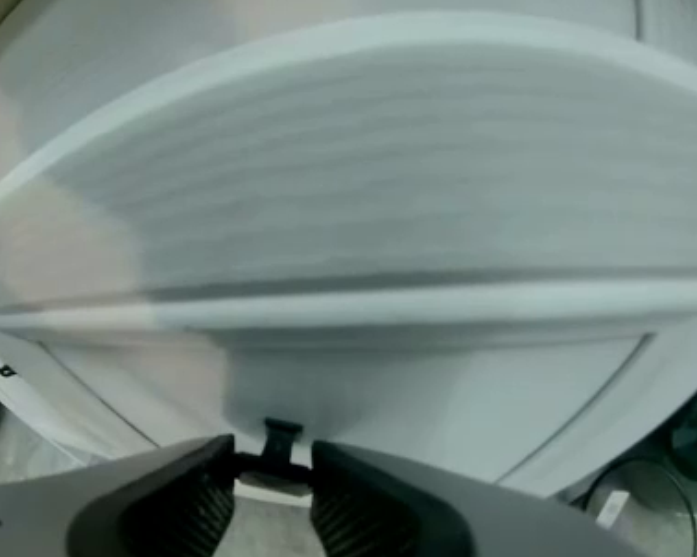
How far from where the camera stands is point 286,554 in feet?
1.354

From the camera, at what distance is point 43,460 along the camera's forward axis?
1.469ft

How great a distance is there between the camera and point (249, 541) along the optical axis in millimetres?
423

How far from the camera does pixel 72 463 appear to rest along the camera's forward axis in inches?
18.51

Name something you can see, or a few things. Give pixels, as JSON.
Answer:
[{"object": "small black handle", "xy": [279, 441]}]

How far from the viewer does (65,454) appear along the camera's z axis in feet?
1.590

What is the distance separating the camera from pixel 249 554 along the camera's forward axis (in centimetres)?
40.0
